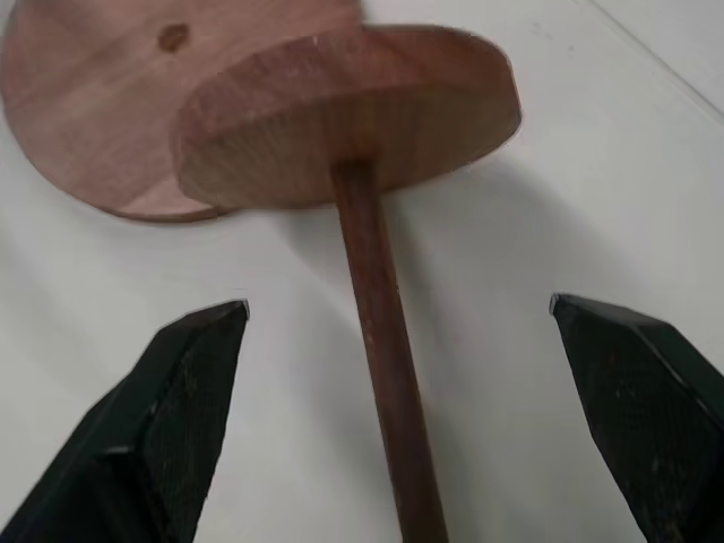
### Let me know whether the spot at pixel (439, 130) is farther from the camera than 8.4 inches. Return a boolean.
false

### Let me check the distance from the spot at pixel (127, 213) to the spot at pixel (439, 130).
approx. 4.6 inches

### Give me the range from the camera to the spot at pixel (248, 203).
approx. 5.7 inches

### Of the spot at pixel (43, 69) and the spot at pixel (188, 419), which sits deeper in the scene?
the spot at pixel (43, 69)

